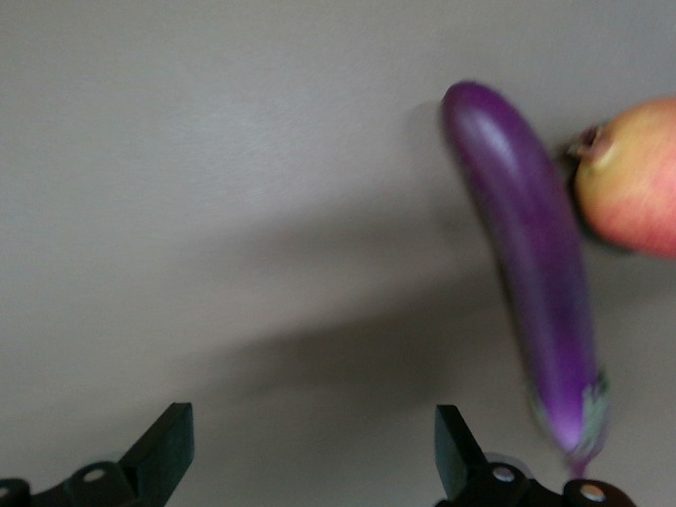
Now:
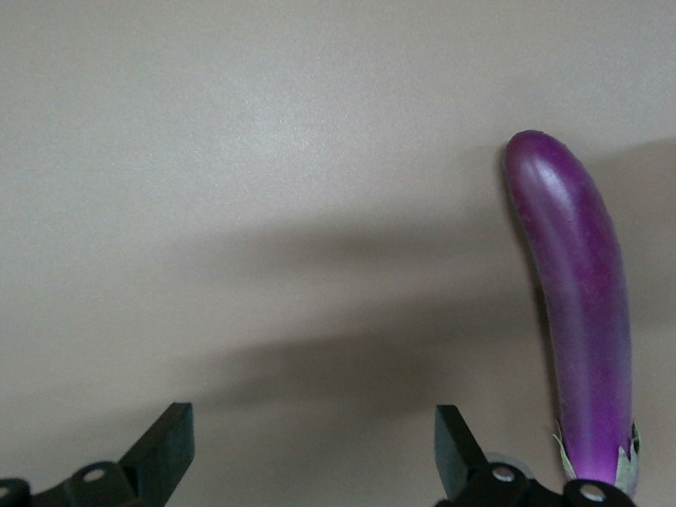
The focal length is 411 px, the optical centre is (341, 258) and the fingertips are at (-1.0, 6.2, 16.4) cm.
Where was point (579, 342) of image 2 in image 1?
[534, 288]
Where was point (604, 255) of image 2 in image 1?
[546, 196]
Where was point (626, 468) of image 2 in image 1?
[594, 408]
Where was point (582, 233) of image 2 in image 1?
[522, 177]
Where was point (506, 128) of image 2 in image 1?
[443, 83]
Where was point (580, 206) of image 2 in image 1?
[517, 150]
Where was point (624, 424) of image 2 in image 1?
[588, 365]
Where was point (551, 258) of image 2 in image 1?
[497, 206]
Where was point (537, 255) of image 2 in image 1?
[485, 207]
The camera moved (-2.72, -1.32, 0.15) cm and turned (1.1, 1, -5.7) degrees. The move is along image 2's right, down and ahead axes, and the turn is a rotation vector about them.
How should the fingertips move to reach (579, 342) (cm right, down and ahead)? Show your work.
Match in image 1: (534, 288)
Lens distortion: small
Corrected for the turn = (534, 288) rotated by (-1.1, -1, 5.7) degrees = (521, 314)
Shift in x = 521 − 579 = -58 px
Pixels from centre = 521 − 341 = 180 px
Depth = (focal length × move right − pixels from centre × move ahead) / shift = (411 × (-2.72) − 180 × 0.15) / (-58) = (-1117.92 − 27) / (-58) = -1144.92 / (-58) = 19.7 cm
Right of the camera = (x − centre x) × depth / focal length = (579 − 341) × 19.7 / 411 = 11.4 cm
Down from the camera = (y − centre y) × depth / focal length = (342 − 258) × 19.7 / 411 = 4.0 cm
Offset = (right, down, depth) − fingertips = (11.4, 4.0, 19.7) − (-1.0, 6.2, 16.4) = (12.4, -2.2, 3.3) cm
Between the fingers? no
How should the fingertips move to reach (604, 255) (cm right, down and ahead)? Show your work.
Match in image 1: (546, 196)
Lens distortion: small
Corrected for the turn = (546, 196) rotated by (-1.1, -1, 5.7) degrees = (541, 225)
Shift in x = 541 − 604 = -63 px
Pixels from centre = 541 − 341 = 200 px
Depth = (focal length × move right − pixels from centre × move ahead) / shift = (411 × (-2.72) − 200 × 0.15) / (-63) = (-1117.92 − 30) / (-63) = -1147.92 / (-63) = 18.2 cm
Right of the camera ≈ 11.8 cm
Down from the camera ≈ -0.1 cm
Offset = (right, down, depth) − fingertips = (11.8, -0.1, 18.2) − (-1.0, 6.2, 16.4) = (12.8, -6.3, 1.8) cm
Between the fingers? no
